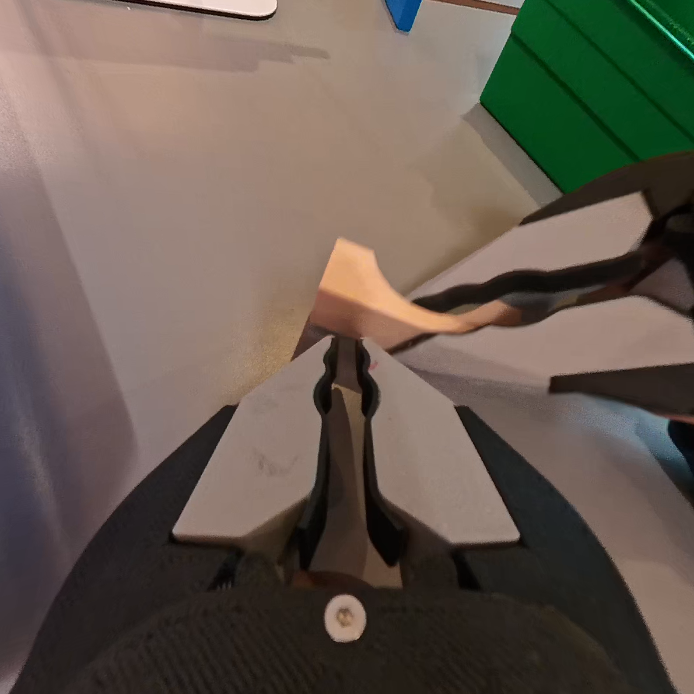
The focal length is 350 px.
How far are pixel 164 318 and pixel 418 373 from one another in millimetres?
125

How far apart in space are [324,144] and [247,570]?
0.858ft

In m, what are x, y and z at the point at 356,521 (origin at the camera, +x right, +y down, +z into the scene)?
(0.004, 0.075, 0.145)

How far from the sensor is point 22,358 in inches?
5.43

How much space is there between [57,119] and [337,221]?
0.504 feet

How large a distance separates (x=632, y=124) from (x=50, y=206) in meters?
0.361

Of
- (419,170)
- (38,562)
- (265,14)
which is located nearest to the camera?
(38,562)

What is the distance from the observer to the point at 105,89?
0.214m

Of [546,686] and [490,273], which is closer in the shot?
[546,686]

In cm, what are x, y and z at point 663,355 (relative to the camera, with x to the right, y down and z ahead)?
(9.8, 0.3, 10.8)

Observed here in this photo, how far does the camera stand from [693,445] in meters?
0.190

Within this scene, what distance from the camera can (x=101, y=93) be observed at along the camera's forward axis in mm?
212

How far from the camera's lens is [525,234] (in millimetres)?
144

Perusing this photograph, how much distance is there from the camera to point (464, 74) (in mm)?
360

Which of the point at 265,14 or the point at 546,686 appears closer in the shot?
the point at 546,686

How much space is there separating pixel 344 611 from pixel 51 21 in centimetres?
33.9

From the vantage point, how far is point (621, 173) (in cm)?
13.6

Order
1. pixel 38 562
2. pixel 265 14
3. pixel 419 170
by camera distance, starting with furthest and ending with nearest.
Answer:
pixel 265 14, pixel 419 170, pixel 38 562

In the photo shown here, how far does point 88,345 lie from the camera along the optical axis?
147 mm

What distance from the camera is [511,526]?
6.4 cm

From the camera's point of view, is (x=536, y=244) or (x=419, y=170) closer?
(x=536, y=244)

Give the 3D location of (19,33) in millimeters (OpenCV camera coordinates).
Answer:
(-184, -174, 214)

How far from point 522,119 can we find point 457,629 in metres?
0.383
